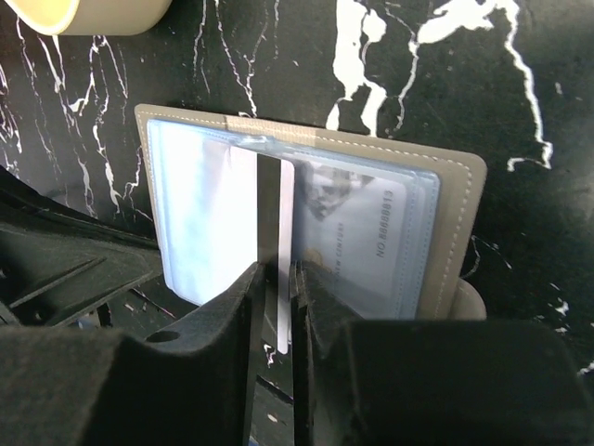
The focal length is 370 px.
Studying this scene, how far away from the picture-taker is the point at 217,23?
0.471ft

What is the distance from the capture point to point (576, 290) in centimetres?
10.4

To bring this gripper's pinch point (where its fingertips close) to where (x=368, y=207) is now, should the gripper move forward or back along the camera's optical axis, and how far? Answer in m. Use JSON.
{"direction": "back", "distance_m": 0.028}

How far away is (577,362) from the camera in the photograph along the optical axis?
0.11 meters

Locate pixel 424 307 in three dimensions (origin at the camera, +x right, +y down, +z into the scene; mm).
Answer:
(44, 28, 126)

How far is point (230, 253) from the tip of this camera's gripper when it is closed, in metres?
0.03

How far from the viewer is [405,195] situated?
11.4 cm

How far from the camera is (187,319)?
8.5 centimetres

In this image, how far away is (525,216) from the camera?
10.5 cm

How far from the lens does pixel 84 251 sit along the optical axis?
0.19 metres

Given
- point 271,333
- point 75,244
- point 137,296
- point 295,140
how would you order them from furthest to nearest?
point 137,296 → point 75,244 → point 271,333 → point 295,140

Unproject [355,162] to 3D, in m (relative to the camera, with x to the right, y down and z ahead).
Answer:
(0.019, -0.021, 0.121)

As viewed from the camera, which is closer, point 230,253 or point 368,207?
point 368,207

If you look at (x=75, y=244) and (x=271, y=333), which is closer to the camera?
(x=271, y=333)

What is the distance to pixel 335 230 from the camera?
0.13 metres

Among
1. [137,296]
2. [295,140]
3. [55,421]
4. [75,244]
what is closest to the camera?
[55,421]

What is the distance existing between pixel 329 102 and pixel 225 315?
0.08 metres

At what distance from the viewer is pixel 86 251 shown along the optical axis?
0.19 metres

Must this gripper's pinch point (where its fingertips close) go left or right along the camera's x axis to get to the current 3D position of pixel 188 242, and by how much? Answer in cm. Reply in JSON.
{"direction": "left", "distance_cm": 4.6}

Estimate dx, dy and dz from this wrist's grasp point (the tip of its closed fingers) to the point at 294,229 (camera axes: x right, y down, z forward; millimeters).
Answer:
(7, -16, -9)

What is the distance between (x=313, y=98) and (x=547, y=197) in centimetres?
8.0

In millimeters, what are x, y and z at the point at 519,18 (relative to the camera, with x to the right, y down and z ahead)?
(55, -52, 90)

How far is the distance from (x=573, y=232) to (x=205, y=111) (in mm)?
144

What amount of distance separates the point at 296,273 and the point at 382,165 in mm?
48

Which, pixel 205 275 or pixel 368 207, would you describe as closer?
pixel 368 207

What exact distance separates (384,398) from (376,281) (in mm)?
102

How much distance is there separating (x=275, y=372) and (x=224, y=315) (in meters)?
0.13
